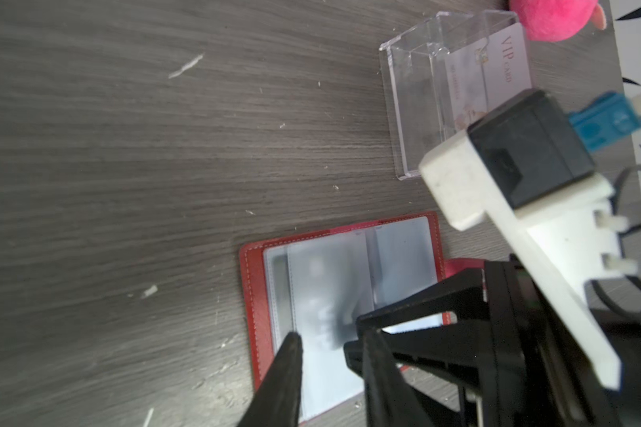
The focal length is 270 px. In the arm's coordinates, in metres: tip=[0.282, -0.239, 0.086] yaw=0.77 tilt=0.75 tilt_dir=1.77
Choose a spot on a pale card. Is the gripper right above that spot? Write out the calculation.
Pale card: at (510, 58)
Where the gripper would land: (272, 310)
Gap right in the picture ≈ 0.154 m
Gap up in the picture ≈ 0.159 m
Picture right, in the arm's axes = (cos(yaw), sin(yaw)) = (cos(0.77), sin(0.77)) = (0.718, 0.696)
Picture up, in the arm's axes = (-sin(yaw), cos(yaw)) = (-0.696, 0.718)
Move = gap right * picture right + gap up * picture up = 0.154 * (0.718, 0.696) + 0.159 * (-0.696, 0.718) = (0.000, 0.221) m
Target = tip + move = (0.282, -0.239) + (0.000, 0.221) = (0.282, -0.018) m
Distance to move = sqrt(0.000^2 + 0.221^2) = 0.221 m
Lined up (within 0.02 m)? 0.221 >= 0.02, so no
